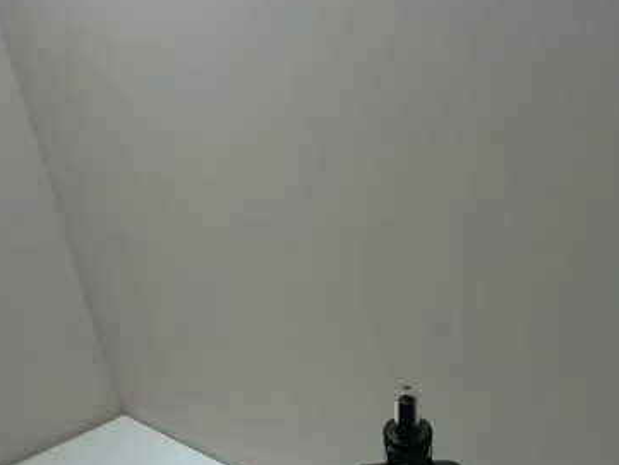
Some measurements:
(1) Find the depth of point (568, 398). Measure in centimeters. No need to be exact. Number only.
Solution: 40
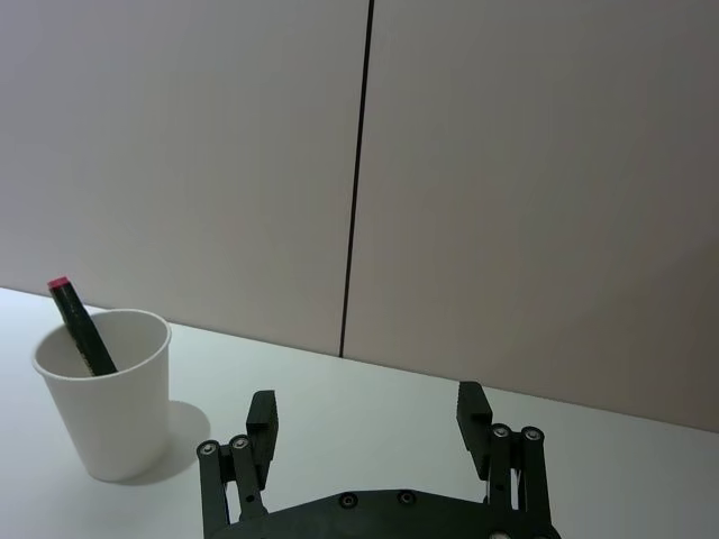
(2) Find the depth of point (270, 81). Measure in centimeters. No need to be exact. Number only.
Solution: 40
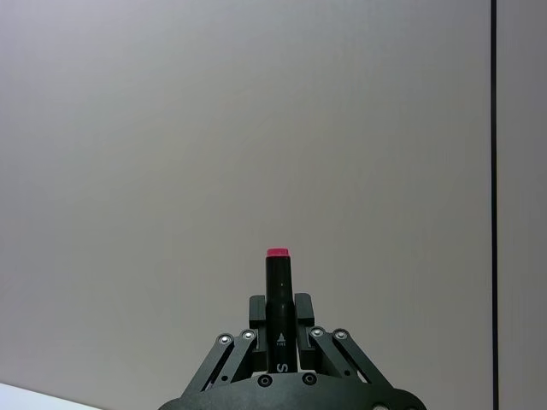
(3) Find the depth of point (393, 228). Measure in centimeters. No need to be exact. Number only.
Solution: 33
